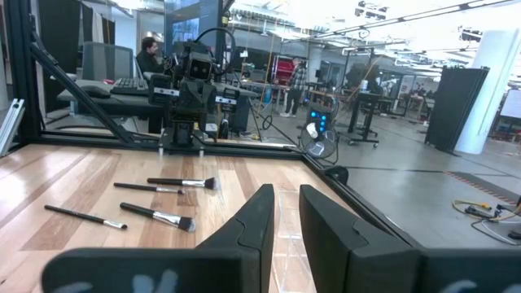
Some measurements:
1. Sideways distance, fingertips to the slim dark-handled makeup brush @ (183, 222)? Use centimeters.
I'd say 13.3 cm left.
2. Give me the side offset to the brush handle @ (145, 212), measured from the fingertips. Use centimeters.
I'd say 19.9 cm left.
3. From the wrist camera's point of view, how high or low is the slim dark-handled makeup brush @ (183, 222) relative to the gripper's aim? Use centimeters.
20.0 cm down in the wrist view.
4. Forward distance along the tool axis, fingertips to the brush handle @ (145, 212)? Use centimeters.
Close to 26.8 cm.
5. Tell me whether the jaws would still fall short of the slim dark-handled makeup brush @ (183, 222) once pushed 60 cm along their axis. Write 1 for yes and 0 for no.
0
